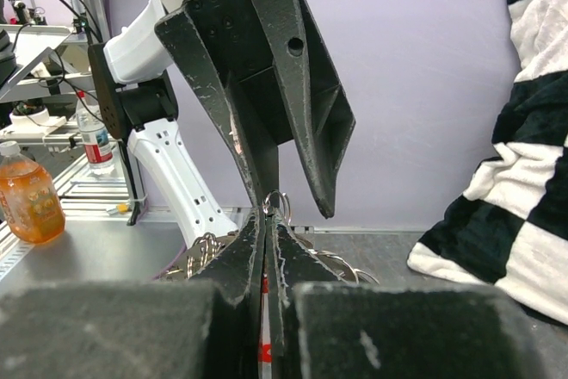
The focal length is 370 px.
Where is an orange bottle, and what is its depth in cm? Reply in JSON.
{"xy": [24, 191], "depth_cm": 67.4}
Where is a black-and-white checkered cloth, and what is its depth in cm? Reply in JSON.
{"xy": [534, 236], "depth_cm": 53.1}
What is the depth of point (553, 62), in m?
0.55
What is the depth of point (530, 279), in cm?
54.0
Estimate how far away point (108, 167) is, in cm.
99.2
